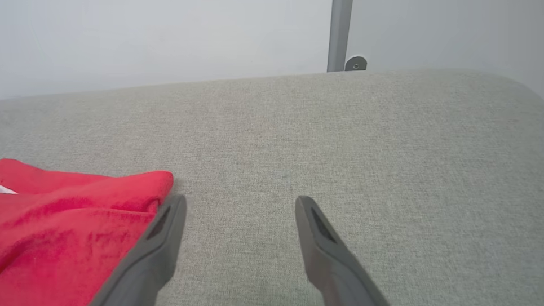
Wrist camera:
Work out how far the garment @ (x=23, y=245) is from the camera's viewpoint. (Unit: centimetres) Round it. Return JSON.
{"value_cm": 15}
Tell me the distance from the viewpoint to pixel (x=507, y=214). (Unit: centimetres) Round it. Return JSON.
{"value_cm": 22}
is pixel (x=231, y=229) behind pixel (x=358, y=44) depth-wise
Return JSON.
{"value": false}
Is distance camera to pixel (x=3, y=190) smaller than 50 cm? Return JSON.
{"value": true}
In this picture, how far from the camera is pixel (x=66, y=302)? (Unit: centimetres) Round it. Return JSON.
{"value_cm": 14}
